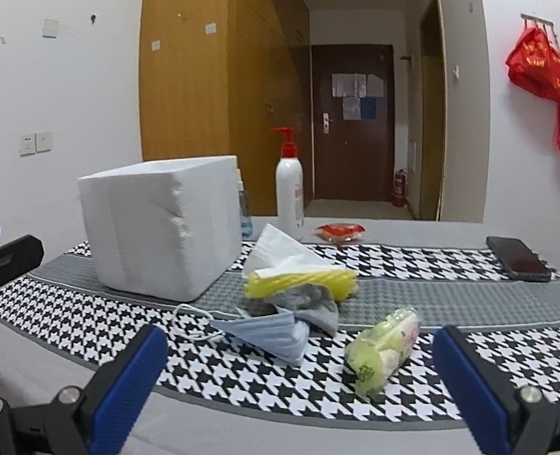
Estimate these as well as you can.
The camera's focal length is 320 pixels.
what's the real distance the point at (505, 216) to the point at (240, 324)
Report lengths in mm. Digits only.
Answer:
1453
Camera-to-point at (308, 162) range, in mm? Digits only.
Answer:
3704
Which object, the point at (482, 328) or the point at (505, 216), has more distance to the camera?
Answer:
point at (505, 216)
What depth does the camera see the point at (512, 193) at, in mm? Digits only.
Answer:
1173
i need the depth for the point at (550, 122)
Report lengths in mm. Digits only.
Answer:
1009
